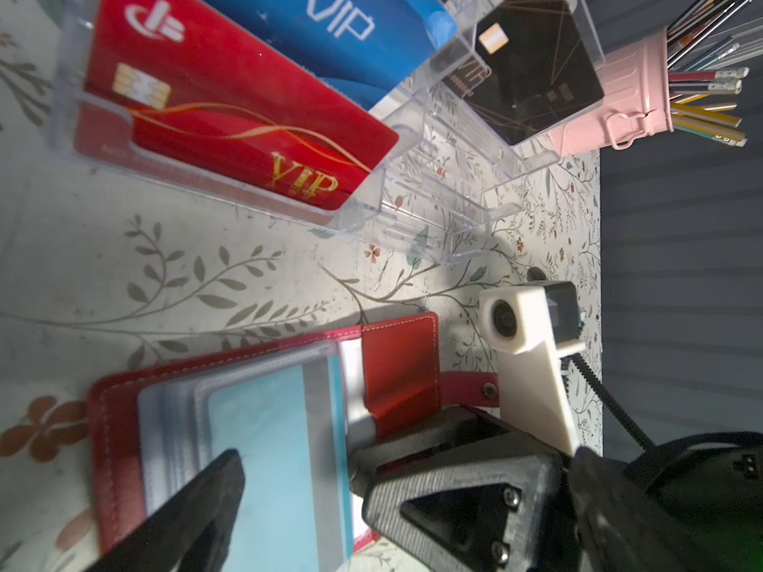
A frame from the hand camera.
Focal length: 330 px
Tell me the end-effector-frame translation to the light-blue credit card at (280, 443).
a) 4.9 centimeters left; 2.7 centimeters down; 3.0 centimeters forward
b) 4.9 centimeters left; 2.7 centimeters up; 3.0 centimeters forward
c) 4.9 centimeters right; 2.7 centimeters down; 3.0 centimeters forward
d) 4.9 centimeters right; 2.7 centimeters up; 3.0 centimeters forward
a
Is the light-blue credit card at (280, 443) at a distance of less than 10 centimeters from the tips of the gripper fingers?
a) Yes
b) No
a
